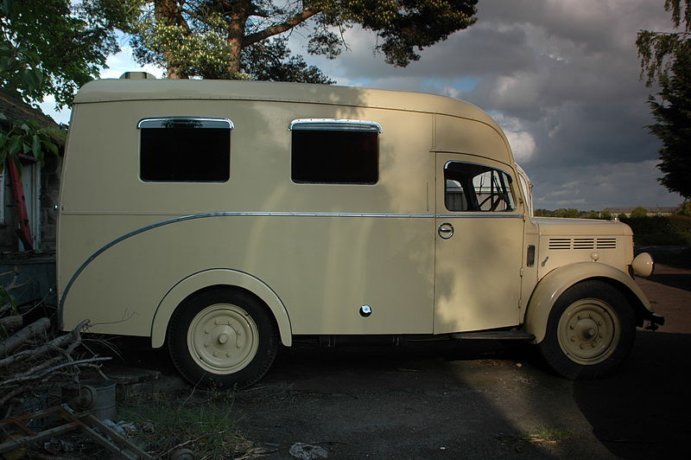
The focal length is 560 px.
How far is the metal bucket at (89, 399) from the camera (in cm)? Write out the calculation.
Opposite edges: (61, 394), (116, 394)
True size ≈ 38.6 cm
Apparent size = 116 − 61 = 55 px
Depth = focal length × true size ÷ apparent size = 560 × 38.6 ÷ 55 = 393.0 cm
